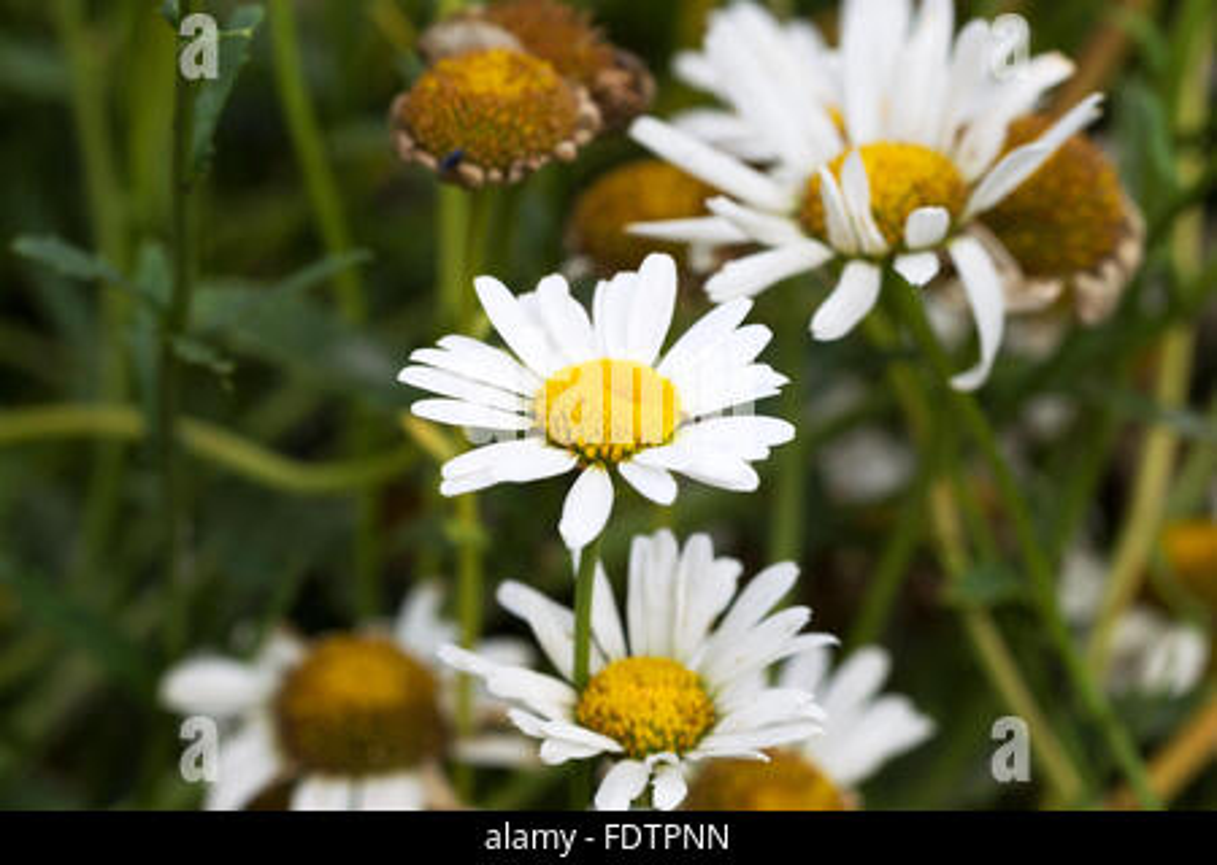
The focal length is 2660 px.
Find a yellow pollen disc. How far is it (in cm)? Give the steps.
Position in the image: (490, 109)
Endpoints: (401, 109), (577, 109)
Span in the image = 577 - 401 = 176 px
Physical span ≈ 2.0 cm
Depth = focal length × physical span / span in the image = 2660 × 2.0 / 176 = 30.2 cm
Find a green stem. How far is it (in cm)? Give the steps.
Position in the image: (1166, 379)
Endpoints: (1102, 671), (1210, 12)
Span in the image = √((1210 - 1102)² + (671 - 12)²) = 668 px
Physical span ≈ 10.2 cm
Depth = focal length × physical span / span in the image = 2660 × 10.2 / 668 = 40.6 cm
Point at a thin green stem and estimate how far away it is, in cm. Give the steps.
Position in the image: (1029, 544)
Endpoints: (904, 285), (1148, 804)
Span in the image = √((1148 - 904)² + (804 - 285)²) = 573 px
Physical span ≈ 7.1 cm
Depth = focal length × physical span / span in the image = 2660 × 7.1 / 573 = 33.0 cm
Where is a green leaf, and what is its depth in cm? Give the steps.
Position in the image: (260, 295)
Endpoints: (196, 317), (371, 255)
Span in the image = √((371 - 196)² + (317 - 255)²) = 186 px
Physical span ≈ 2.4 cm
Depth = focal length × physical span / span in the image = 2660 × 2.4 / 186 = 34.3 cm
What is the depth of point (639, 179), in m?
0.350
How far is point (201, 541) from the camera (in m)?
0.412
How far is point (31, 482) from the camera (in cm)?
42.1
